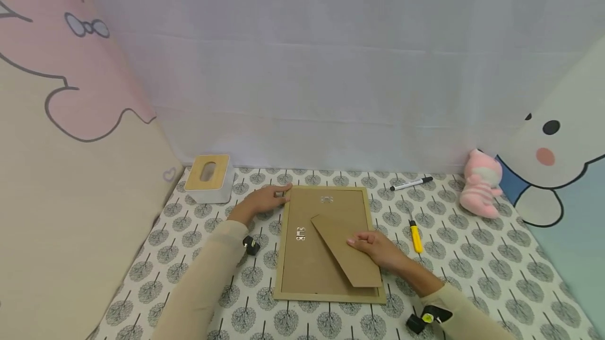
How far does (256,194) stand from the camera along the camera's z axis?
0.566 m

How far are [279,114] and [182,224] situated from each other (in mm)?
423

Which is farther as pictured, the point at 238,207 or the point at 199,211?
the point at 199,211

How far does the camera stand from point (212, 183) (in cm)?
60.9

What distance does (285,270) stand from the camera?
51.5 cm

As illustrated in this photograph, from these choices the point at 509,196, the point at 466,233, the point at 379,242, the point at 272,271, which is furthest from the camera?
the point at 509,196

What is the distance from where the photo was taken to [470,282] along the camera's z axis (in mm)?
499

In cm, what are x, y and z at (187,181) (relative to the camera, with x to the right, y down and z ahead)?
(-31.2, 3.4, 60.7)

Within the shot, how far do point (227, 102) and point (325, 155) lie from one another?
0.321 meters

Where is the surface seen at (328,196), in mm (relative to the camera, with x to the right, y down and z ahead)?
(71, 84, 645)

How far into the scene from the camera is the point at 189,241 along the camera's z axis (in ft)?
1.893

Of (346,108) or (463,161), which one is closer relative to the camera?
(346,108)

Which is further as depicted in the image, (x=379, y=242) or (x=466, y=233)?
(x=466, y=233)

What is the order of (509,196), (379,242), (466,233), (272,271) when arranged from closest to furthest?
1. (379,242)
2. (272,271)
3. (466,233)
4. (509,196)

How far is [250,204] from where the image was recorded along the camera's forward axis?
0.538 m

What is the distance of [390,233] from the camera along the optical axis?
0.588m

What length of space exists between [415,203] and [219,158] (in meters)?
0.578

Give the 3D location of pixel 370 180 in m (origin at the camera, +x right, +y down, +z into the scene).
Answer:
(0.208, 0.036, 0.701)

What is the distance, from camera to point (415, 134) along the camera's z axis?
62.8 centimetres

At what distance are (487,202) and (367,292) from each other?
400 millimetres

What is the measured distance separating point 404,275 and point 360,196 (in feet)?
0.838

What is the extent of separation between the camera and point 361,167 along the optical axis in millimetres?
717

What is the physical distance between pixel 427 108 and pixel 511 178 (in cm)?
34.7
